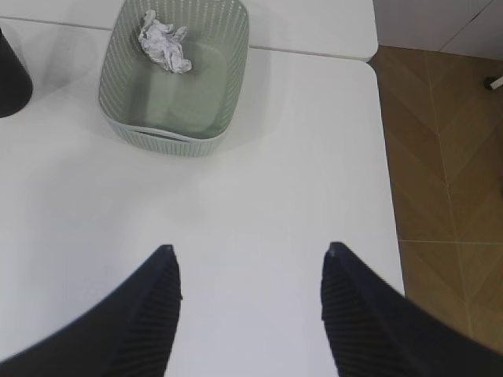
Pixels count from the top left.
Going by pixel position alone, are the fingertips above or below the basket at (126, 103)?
below
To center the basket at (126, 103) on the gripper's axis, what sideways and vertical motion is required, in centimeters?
15.1 centimeters left, then 5.1 centimeters down
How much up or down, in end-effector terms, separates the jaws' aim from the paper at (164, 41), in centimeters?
2.3 centimeters up
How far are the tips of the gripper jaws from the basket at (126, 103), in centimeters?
approximately 42.8 centimeters
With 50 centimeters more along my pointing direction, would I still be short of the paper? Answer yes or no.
no
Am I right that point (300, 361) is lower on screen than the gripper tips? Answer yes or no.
yes
